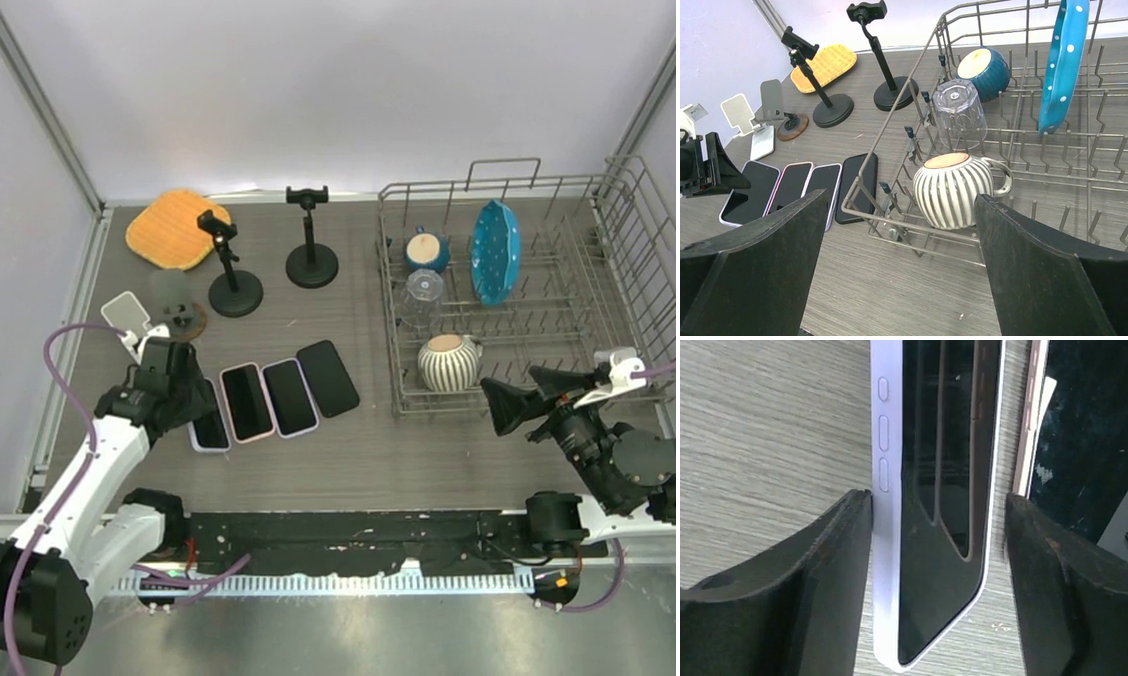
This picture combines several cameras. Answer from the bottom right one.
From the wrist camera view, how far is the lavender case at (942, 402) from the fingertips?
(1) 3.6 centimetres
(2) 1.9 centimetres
1
